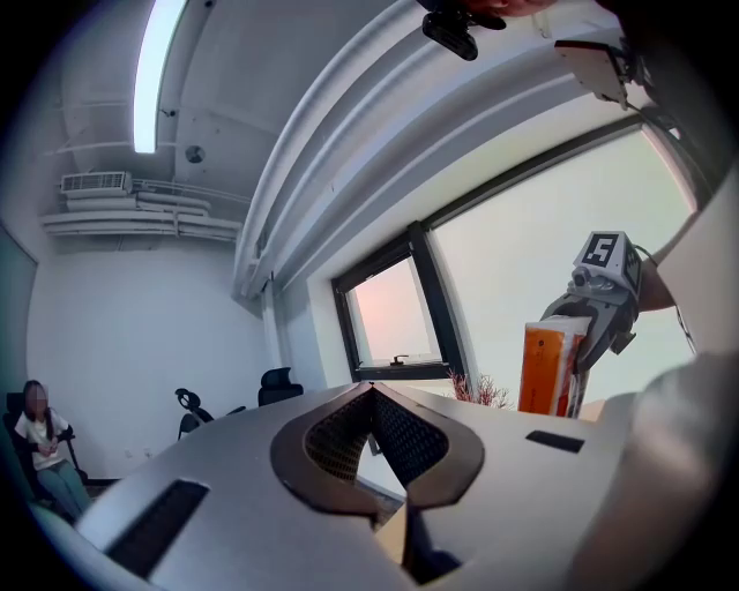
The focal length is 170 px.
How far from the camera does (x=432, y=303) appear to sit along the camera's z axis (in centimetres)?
96.4

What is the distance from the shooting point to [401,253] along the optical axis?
1.136 metres

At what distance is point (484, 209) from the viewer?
0.832m

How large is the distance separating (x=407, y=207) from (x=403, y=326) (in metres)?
0.777

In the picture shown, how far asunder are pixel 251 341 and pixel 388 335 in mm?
1726

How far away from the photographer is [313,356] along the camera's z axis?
4.805 feet

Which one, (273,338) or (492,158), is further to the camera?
(273,338)

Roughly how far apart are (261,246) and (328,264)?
3.911 feet

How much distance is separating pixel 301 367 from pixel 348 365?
22.09 inches

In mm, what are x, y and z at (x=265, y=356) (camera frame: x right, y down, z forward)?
(-1318, 748, 1953)

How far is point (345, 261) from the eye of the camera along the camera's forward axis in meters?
1.348

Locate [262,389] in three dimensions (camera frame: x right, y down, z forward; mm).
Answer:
(-946, 822, 1301)

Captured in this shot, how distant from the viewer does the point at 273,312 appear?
1730 mm

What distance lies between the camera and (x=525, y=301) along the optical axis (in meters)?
0.715

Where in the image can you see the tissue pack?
(550, 371)

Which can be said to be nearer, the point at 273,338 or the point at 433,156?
the point at 433,156

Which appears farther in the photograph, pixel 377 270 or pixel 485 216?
pixel 377 270

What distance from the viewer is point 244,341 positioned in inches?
72.14
